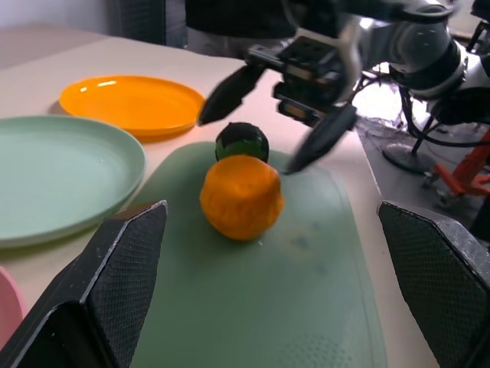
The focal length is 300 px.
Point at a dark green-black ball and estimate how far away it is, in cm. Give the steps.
Pixel: (241, 142)
Edge pixels: (215, 141), (268, 142)
Span in pixels = √((268 − 215)² + (142 − 141)²) = 53 px
Real span ≈ 5.4 cm
Depth = focal length × real span ÷ span in pixels = 300 × 5.4 ÷ 53 = 30.6 cm
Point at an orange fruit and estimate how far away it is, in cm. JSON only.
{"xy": [241, 197], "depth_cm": 22.3}
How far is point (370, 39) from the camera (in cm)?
26.0
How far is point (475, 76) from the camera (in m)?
0.316
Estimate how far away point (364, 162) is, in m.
0.409
